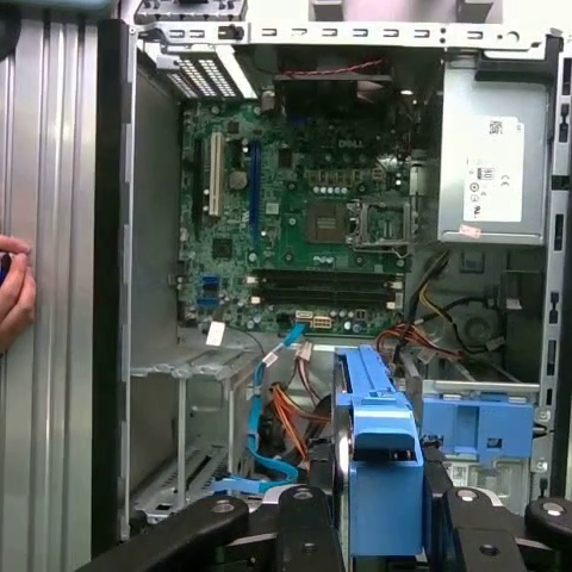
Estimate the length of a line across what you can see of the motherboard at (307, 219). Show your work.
True size ≈ 24.8 cm
Opposite edges: (181, 213), (413, 225)
Size in the image = √((413 − 181)² + (225 − 213)²) = 232 px
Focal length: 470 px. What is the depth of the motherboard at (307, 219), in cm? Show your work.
Distance from the camera = focal length × true size / size in the image = 470 × 24.8 / 232 = 50.2 cm
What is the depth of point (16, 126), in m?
0.530
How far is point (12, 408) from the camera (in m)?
0.546
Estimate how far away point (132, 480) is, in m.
0.407
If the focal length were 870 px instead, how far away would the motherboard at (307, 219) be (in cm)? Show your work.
Distance from the camera = focal length × true size / size in the image = 870 × 24.8 / 232 = 93.0 cm
